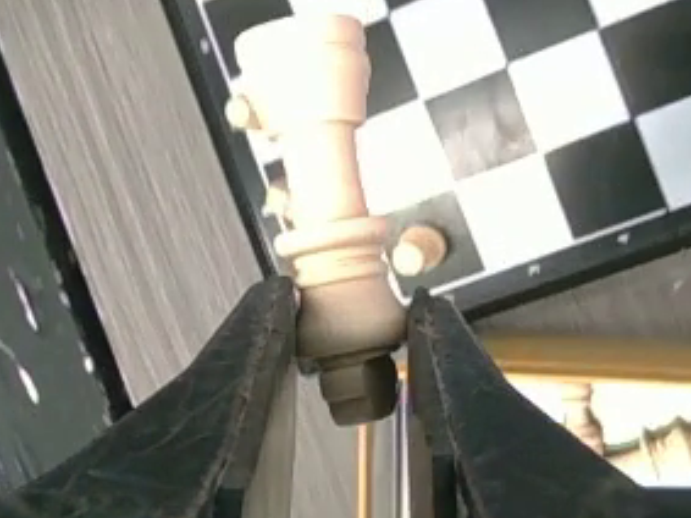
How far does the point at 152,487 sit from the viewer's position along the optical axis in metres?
0.080

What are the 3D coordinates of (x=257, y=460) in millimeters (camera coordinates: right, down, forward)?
(-7, 17, 90)

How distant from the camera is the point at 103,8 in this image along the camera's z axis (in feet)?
1.341

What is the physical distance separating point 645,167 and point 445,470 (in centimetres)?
28.0

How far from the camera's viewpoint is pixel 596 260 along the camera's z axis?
354mm

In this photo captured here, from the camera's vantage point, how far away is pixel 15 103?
434 mm

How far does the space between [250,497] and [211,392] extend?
0.023 meters

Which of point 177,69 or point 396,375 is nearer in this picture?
point 396,375

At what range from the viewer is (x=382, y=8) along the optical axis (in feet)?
1.185

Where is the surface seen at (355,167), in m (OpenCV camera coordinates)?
(0.001, -0.013, 0.145)

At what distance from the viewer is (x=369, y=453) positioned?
14.81 inches

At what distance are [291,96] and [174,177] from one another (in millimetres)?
274

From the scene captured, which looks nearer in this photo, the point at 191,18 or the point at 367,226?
the point at 367,226

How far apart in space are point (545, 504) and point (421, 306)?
0.197 ft

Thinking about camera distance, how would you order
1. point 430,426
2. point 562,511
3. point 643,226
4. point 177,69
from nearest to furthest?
1. point 562,511
2. point 430,426
3. point 643,226
4. point 177,69

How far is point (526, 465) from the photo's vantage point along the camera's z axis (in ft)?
0.277

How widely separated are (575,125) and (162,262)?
0.555ft

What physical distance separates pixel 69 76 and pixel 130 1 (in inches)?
1.56

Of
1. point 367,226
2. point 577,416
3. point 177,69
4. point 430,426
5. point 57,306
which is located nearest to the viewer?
point 430,426

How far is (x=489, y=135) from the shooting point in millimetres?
357

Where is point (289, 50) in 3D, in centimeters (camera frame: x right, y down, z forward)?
(-0.8, -2.8, 14.2)

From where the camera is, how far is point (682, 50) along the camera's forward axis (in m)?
0.336

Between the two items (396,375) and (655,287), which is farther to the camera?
(655,287)
